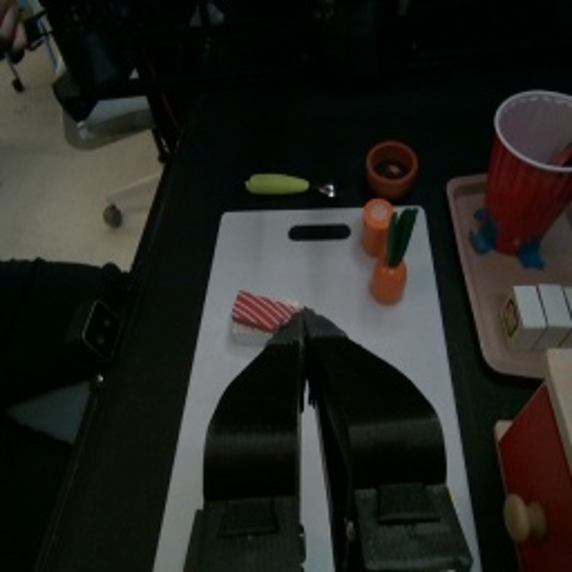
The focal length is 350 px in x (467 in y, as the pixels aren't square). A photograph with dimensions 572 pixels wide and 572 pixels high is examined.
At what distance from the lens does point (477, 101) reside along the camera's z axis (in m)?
0.56

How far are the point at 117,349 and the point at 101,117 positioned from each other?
881 mm

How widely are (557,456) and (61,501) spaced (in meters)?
0.42

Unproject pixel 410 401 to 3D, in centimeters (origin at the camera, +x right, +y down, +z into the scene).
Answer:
(2.8, 2.0, 7.9)

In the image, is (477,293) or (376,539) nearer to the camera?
(376,539)

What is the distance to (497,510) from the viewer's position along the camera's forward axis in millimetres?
291

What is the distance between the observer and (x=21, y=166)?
200.2cm

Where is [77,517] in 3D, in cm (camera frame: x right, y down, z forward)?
(-19.8, 16.4, 32.7)

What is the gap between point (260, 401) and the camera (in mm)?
82

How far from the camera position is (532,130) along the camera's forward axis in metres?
0.39

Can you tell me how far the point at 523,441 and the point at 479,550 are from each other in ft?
0.25

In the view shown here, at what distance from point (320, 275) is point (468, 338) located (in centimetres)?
17.0

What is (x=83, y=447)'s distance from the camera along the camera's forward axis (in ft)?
1.18

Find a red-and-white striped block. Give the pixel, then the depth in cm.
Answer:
(267, 311), 37.5 cm

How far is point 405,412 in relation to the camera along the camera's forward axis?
7.5 centimetres

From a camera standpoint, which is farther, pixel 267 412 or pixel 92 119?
pixel 92 119

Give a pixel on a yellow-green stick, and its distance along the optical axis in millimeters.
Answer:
(280, 186), 500 millimeters

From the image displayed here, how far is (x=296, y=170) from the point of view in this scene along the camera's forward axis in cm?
53.1

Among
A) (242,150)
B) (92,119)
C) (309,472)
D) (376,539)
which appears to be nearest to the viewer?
(376,539)
